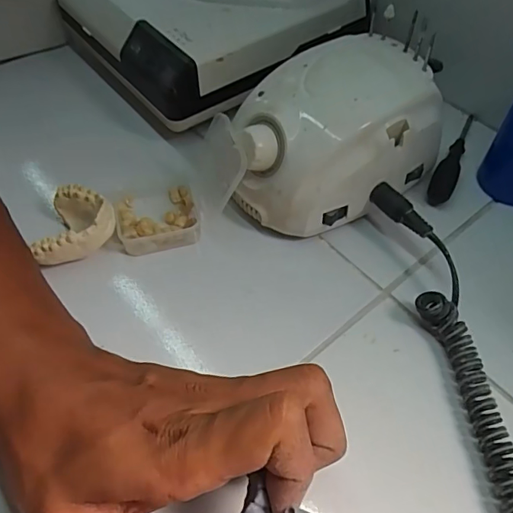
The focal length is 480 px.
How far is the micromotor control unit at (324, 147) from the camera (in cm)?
32.8
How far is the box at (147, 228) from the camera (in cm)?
33.2
